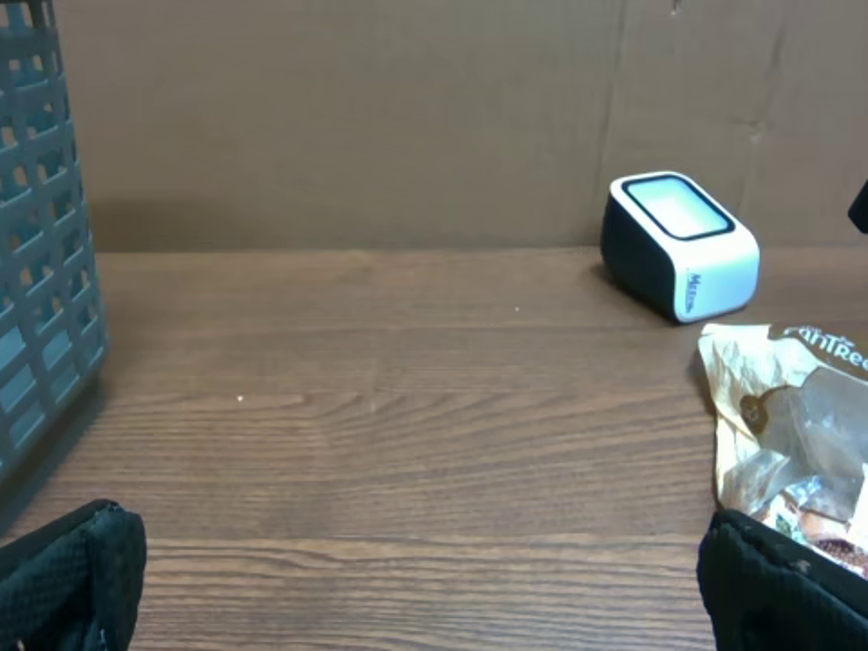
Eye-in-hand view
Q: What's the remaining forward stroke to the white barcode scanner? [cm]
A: Looks like 36.4 centimeters.
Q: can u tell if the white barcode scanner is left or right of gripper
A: right
